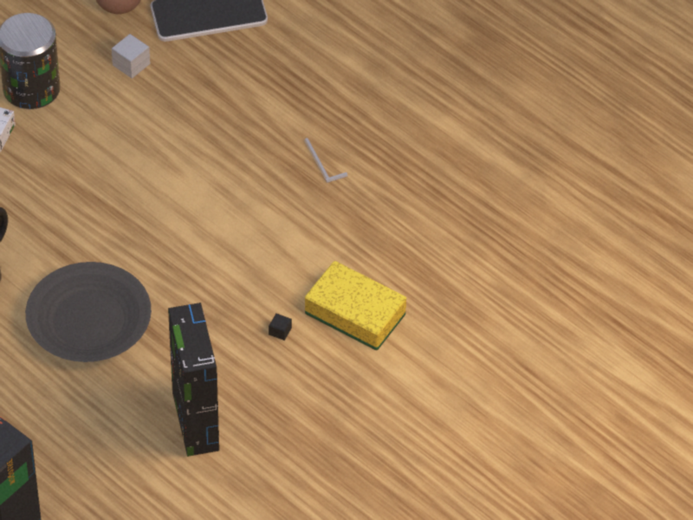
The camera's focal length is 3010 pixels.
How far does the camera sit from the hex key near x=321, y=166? 3.81 meters
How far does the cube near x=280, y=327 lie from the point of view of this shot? 3.63 meters
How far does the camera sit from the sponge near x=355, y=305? 3.64 meters
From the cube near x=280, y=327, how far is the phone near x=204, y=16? 0.53 meters
